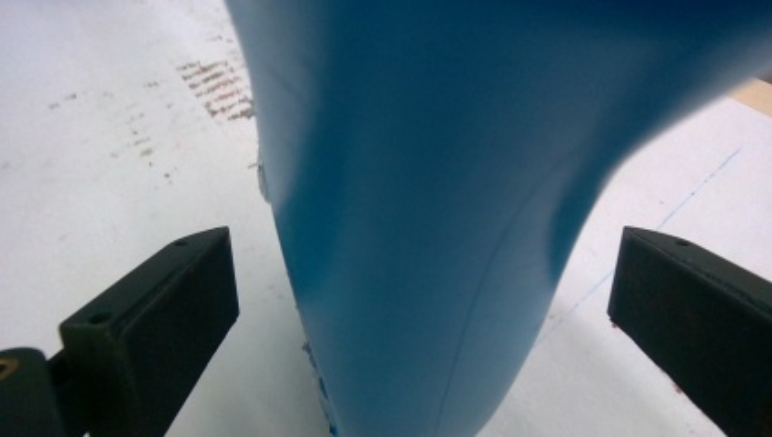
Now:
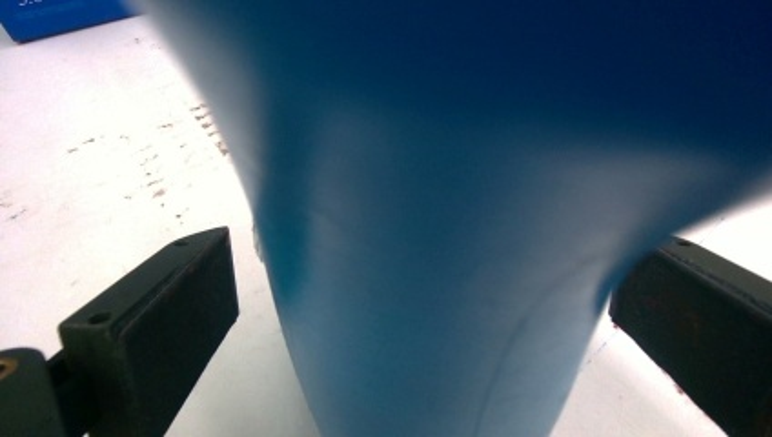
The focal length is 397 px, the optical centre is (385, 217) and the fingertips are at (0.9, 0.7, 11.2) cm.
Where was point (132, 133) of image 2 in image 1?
[116, 91]
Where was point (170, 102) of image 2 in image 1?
[155, 60]
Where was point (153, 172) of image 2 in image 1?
[140, 131]
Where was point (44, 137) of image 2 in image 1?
[23, 91]
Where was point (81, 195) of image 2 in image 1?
[65, 152]
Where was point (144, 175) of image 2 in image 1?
[131, 134]
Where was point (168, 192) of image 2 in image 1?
[155, 151]
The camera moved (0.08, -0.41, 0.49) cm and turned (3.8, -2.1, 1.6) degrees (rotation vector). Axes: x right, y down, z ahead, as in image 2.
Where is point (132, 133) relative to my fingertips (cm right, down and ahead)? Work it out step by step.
Match in image 1: (116, 91)
Lens distortion: small
Without the rotation = (116, 91) rotated by (-3.8, 2.1, -1.6) degrees = (138, 129)
Disparity in x = 138 - 132 = 6 px, too small to triangulate
Depth ≈ 24.5 cm
Right of the camera ≈ -15.8 cm
Down from the camera ≈ -5.2 cm
Offset = (right, down, depth) - fingertips = (-15.8, -5.2, 24.5) - (0.9, 0.7, 11.2) = (-16.7, -5.9, 13.3) cm
Would closing now pinch that exact spot? no
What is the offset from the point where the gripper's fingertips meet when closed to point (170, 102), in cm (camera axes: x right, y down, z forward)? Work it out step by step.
Match in image 1: (155, 60)
Lens distortion: small
Without the rotation = (155, 60) rotated by (-3.8, 2.1, -1.6) degrees = (175, 98)
Disparity in x = 175 - 170 = 5 px, too small to triangulate
Depth ≈ 26.8 cm
Right of the camera = (x - centre x) · depth / focal length = (170 - 385) · 26.8 / 397 = -14.5 cm
Down from the camera = (y - centre y) · depth / focal length = (102 - 217) · 26.8 / 397 = -7.8 cm
Offset = (right, down, depth) - fingertips = (-14.5, -7.8, 26.8) - (0.9, 0.7, 11.2) = (-15.4, -8.5, 15.6) cm
Would closing now pinch that exact spot? no
